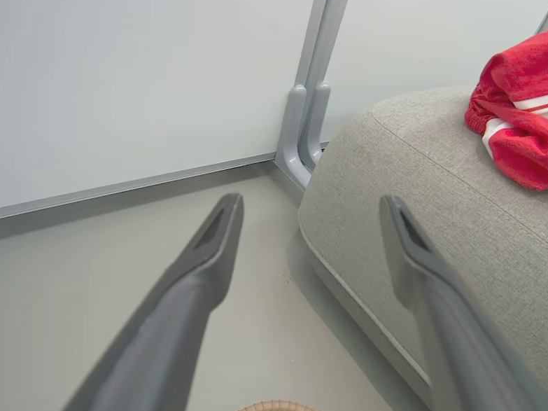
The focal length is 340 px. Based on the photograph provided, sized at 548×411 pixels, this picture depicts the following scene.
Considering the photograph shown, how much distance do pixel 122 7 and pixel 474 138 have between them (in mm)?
450

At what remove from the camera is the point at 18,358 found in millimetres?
439

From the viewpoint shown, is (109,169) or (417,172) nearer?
(417,172)

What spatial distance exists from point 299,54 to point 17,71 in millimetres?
424

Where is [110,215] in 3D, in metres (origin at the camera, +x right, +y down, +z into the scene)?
(-0.291, 0.016, 0.633)

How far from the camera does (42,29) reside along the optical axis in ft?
1.278

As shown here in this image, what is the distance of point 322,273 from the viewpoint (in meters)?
0.521

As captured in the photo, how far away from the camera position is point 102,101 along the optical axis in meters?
0.483

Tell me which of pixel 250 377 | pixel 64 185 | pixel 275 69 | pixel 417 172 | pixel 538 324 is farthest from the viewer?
pixel 275 69

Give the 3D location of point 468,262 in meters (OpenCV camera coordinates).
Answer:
(0.189, 0.055, 0.320)

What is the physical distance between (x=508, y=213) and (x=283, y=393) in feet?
1.174

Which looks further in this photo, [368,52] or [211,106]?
[368,52]

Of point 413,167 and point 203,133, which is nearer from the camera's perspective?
point 413,167

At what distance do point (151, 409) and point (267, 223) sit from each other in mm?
635

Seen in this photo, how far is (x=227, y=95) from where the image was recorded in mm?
588

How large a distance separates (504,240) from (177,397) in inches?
13.04

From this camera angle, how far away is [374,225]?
0.400 metres

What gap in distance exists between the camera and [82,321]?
0.488m

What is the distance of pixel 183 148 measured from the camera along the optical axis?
2.009 ft

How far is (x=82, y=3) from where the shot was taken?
0.394 meters

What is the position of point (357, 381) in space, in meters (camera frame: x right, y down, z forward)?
(0.121, 0.254, 0.496)

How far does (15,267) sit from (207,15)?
18.31 inches

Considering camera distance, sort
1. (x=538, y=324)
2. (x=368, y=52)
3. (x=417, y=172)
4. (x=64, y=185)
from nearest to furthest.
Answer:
(x=538, y=324) → (x=417, y=172) → (x=64, y=185) → (x=368, y=52)
